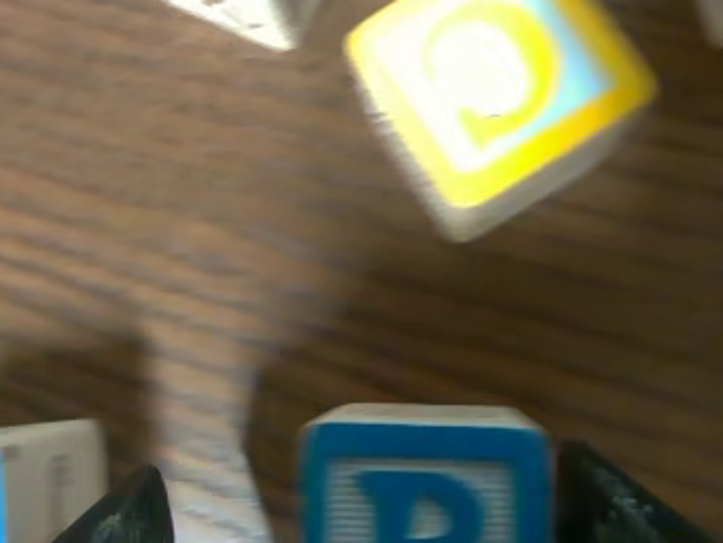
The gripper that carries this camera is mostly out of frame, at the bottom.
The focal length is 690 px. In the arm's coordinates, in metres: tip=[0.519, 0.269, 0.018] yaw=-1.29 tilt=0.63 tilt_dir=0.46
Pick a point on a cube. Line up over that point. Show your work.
Cube: at (425, 476)
Where the gripper would land: (339, 516)
Gap right in the picture ~ 0.012 m
Gap up in the picture ~ 0.006 m
Picture right, in the arm's axes = (cos(yaw), sin(yaw)) = (cos(-1.29), sin(-1.29)) = (0.277, -0.961)
Picture up, in the arm's axes = (-sin(yaw), cos(yaw)) = (0.961, 0.277)
Move = gap right * picture right + gap up * picture up = 0.012 * (0.277, -0.961) + 0.006 * (0.961, 0.277) = (0.009, -0.010) m
New position = tip + move = (0.519, 0.269) + (0.009, -0.010) = (0.528, 0.259) m
Length of the move = sqrt(0.009**2 + (-0.010)**2) = 0.013 m
Lined up already (within 0.02 m)? 0.013 < 0.02, so yes
